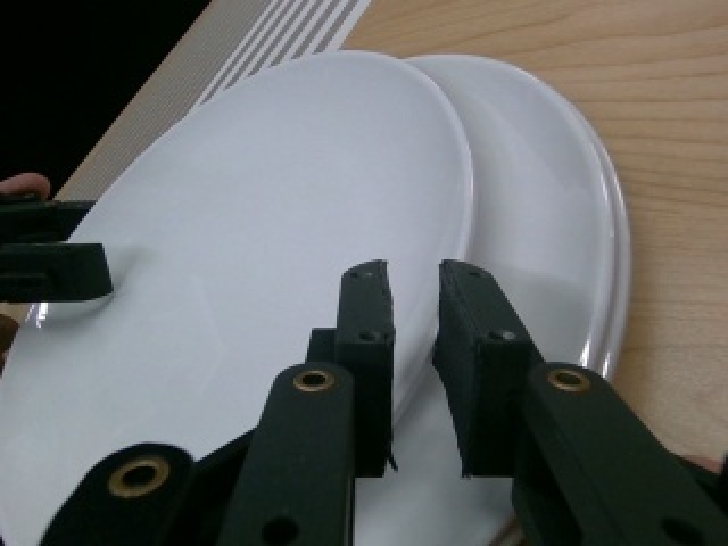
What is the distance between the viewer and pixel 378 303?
85mm

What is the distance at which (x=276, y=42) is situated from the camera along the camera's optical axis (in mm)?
357

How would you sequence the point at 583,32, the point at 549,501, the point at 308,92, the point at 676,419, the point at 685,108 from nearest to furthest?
the point at 549,501, the point at 676,419, the point at 685,108, the point at 583,32, the point at 308,92

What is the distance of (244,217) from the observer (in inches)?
8.32

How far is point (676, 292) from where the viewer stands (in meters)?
0.113

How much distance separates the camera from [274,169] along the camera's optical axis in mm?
210

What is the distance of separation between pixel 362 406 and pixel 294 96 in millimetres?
165

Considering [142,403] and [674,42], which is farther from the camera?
[142,403]

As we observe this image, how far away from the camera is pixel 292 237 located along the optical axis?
0.630 feet

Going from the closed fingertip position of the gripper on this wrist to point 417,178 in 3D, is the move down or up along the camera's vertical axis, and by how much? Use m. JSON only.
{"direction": "up", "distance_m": 0.035}

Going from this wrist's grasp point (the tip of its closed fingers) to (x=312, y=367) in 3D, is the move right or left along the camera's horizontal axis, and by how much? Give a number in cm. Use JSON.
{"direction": "left", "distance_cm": 1.8}

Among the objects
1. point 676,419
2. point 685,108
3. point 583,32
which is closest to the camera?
point 676,419

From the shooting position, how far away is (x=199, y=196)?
23.1cm

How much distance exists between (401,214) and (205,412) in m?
0.094

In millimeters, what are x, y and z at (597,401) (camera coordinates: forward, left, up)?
(65, -31, -17)

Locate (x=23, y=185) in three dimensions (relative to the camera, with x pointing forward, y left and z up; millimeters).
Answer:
(288, 197, 51)

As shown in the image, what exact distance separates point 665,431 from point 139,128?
1.516 ft

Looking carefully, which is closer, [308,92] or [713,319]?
[713,319]

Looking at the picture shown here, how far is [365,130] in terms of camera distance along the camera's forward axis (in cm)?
18.0

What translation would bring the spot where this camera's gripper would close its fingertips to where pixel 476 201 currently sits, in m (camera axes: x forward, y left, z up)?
(0.004, -0.016, 0.023)

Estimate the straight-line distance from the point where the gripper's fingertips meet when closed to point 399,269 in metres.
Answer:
0.029

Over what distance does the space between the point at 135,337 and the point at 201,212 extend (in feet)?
0.202

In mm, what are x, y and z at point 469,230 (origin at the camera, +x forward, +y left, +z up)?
(105, -23, 9)

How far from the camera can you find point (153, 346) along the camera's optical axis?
0.202 m

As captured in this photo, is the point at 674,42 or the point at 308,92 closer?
the point at 674,42

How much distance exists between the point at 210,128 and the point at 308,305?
0.113 meters

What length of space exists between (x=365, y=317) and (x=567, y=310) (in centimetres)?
4.1
